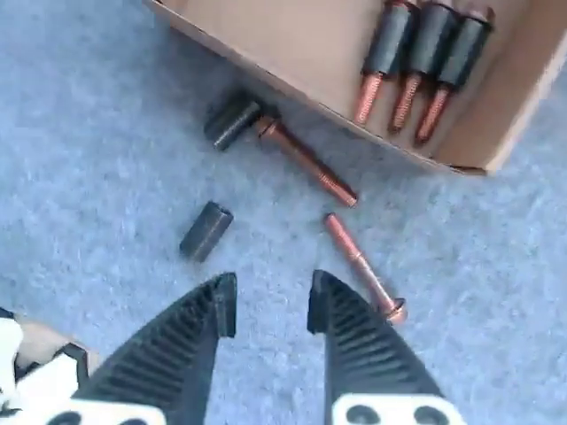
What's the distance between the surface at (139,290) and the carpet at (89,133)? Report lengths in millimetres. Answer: Close to 104 millimetres.
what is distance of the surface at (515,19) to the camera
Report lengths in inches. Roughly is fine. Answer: It's roughly 9 inches from the lens.
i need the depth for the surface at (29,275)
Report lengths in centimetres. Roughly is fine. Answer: About 26 centimetres from the camera.
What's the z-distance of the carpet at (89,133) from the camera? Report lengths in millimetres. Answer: The camera is 253 millimetres from the carpet at (89,133).
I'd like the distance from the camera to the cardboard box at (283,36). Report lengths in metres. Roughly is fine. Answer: That's 0.24 metres.
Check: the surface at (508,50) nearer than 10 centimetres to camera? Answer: No.
